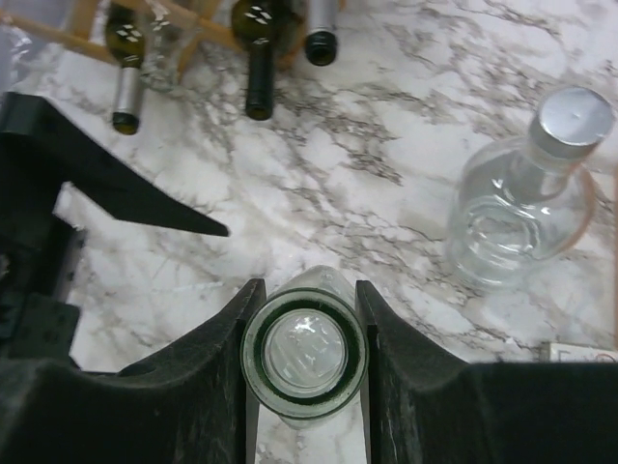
pixel (334,425) z distance from camera	39 cm.
camera-to-pixel (262,426) distance	41 cm.
depth reading for pixel (12,262)	20 cm.
true distance pixel (334,425) to pixel (262,426)	7 cm.
more remote of pixel (344,392) and pixel (423,275)	Pixel (423,275).
